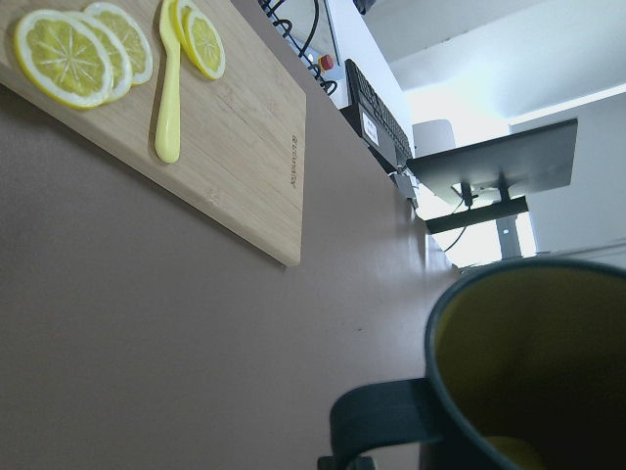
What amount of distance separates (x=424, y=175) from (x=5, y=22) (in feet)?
2.819

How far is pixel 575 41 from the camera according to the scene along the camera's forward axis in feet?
7.168

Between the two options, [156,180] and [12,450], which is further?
[156,180]

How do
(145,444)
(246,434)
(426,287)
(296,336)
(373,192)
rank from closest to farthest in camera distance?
(145,444), (246,434), (296,336), (373,192), (426,287)

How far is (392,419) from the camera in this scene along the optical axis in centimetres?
11.4

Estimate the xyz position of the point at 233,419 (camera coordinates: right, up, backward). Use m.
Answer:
(-0.065, -0.148, -0.371)

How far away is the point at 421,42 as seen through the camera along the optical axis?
222.8 cm

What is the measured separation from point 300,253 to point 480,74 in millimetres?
2218

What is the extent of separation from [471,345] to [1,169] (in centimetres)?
25.3

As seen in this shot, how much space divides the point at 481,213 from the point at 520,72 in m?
1.631

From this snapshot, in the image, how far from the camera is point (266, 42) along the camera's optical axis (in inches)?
21.58

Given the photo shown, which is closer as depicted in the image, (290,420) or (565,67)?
(290,420)

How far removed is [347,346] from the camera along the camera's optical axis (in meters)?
0.591

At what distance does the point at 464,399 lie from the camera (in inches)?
6.33

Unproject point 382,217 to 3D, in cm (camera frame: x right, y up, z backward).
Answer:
(12.6, 3.6, -82.4)

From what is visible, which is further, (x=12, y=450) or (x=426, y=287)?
(x=426, y=287)

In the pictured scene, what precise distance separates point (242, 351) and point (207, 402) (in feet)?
0.195

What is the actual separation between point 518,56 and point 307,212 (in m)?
2.173

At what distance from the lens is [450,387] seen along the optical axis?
155 mm

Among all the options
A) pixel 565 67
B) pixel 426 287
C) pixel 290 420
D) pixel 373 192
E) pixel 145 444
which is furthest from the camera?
pixel 565 67

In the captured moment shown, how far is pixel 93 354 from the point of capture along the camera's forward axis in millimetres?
273

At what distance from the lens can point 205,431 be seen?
0.343 metres

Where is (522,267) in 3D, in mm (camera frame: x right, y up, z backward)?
(64, -9, -140)
